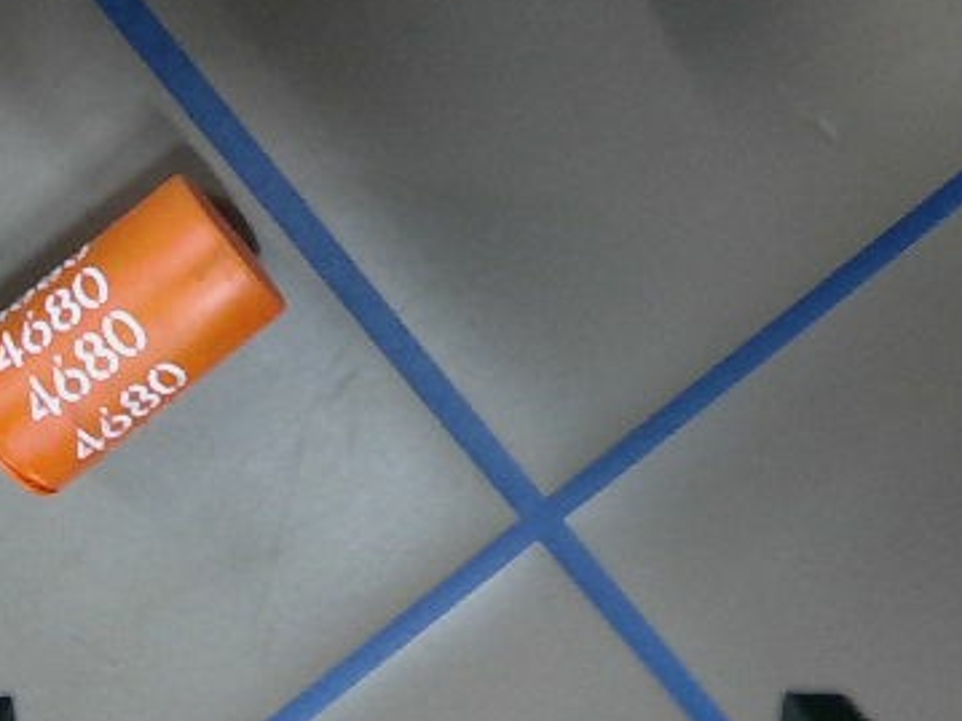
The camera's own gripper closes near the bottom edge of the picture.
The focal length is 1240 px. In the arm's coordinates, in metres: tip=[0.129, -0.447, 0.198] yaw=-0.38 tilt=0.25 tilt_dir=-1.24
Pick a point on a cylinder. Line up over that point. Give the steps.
Cylinder: pixel (167, 293)
Where the gripper would land: (254, 316)
Error right in the picture ~ -0.021 m
Error up in the picture ~ 0.008 m
Picture right, in the arm's axes = (cos(yaw), sin(yaw)) = (cos(-0.38), sin(-0.38)) = (0.929, -0.371)
Picture up, in the arm's axes = (-sin(yaw), cos(yaw)) = (0.371, 0.929)
Move = error right * picture right + error up * picture up = -0.021 * (0.929, -0.371) + 0.008 * (0.371, 0.929) = (-0.017, 0.015) m
Goal = tip + move = (0.129, -0.447) + (-0.017, 0.015) = (0.112, -0.432) m
Length of the move = sqrt((-0.017)**2 + 0.015**2) = 0.023 m
Lined up before moving (within 0.02 m)? 0.023 >= 0.02, so no
